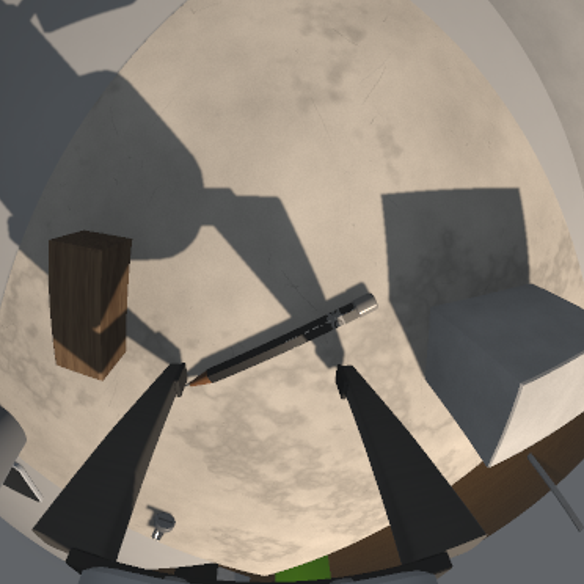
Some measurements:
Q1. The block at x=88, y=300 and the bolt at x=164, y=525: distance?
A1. Around 21.7 cm.

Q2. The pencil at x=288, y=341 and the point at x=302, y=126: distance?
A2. Around 9.8 cm.

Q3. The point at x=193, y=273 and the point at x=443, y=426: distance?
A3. Around 19.6 cm.

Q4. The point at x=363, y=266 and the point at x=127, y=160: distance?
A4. Around 12.1 cm.

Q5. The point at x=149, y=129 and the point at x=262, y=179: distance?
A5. Around 5.8 cm.

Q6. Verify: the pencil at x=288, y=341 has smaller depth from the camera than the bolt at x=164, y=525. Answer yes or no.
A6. Yes.

